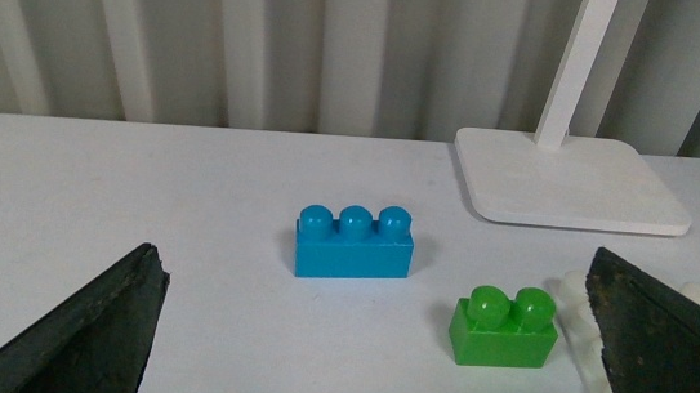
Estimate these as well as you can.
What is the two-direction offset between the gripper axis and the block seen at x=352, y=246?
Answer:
1.6 cm right; 19.9 cm down
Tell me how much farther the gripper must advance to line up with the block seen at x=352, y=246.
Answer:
25.3 cm
